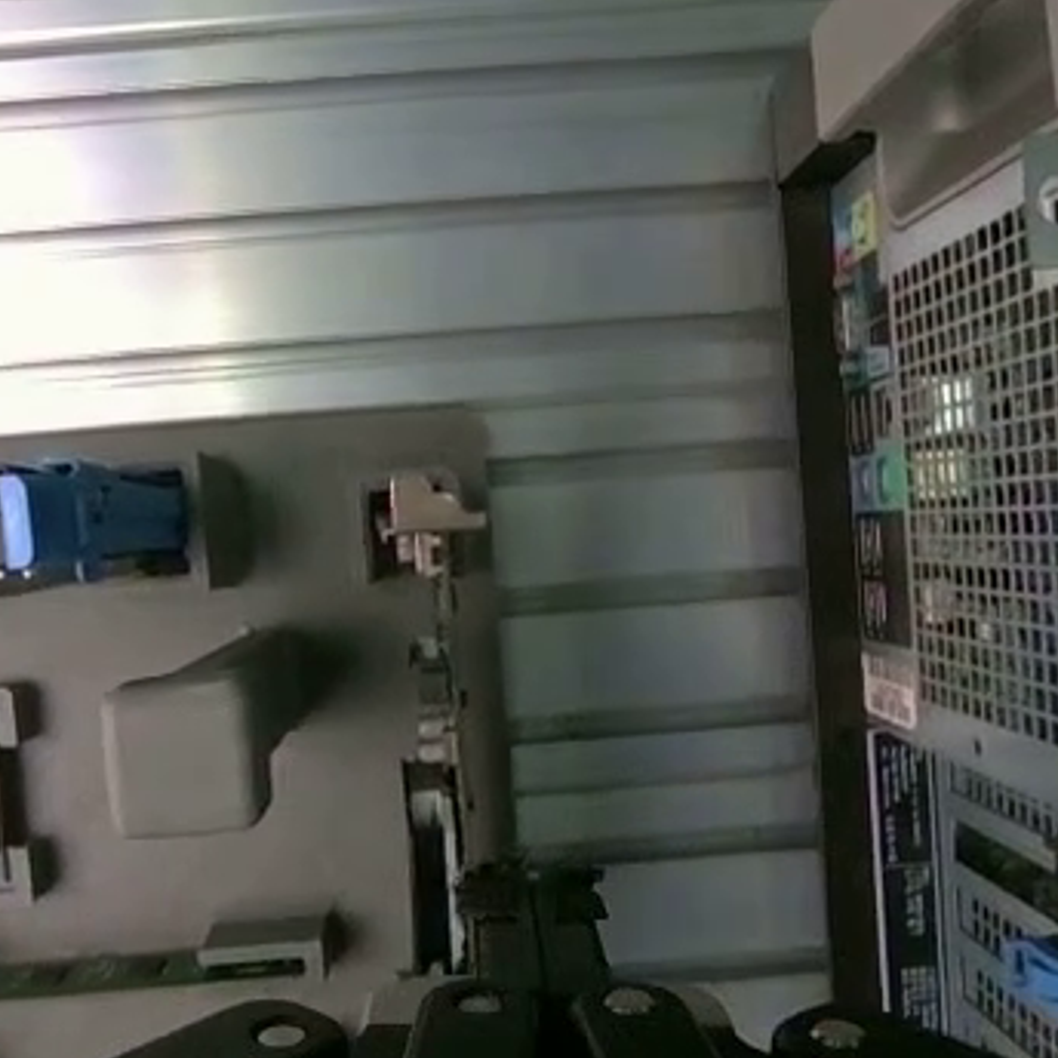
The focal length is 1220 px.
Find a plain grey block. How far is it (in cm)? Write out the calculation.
Pixel: (195, 736)
Opposite edges: (198, 663), (209, 831)
Size in pixels = √((209 − 198)² + (831 − 663)²) = 168 px
Actual size ≈ 3.2 cm
Distance = focal length × actual size / size in pixels = 1220 × 3.2 / 168 = 23.2 cm
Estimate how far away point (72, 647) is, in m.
0.365
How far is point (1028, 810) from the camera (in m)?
0.260
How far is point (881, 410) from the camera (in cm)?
32.9
